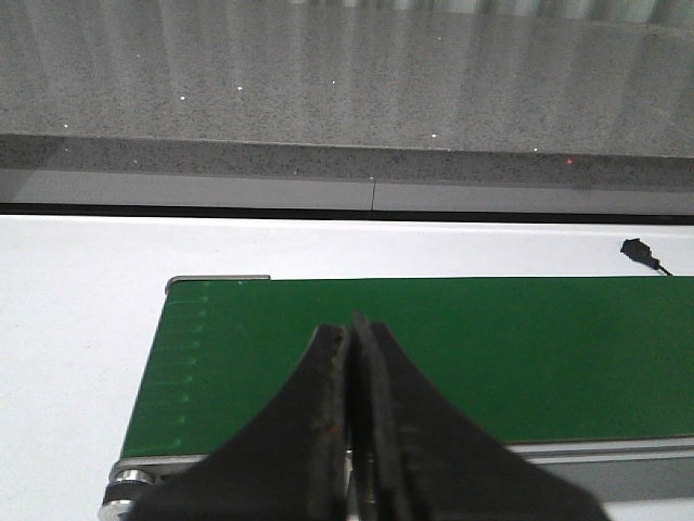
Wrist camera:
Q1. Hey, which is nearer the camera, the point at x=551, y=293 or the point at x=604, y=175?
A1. The point at x=551, y=293

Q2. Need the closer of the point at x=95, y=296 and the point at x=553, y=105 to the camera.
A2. The point at x=95, y=296

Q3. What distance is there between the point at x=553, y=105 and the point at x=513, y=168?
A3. Roughly 16.0 cm

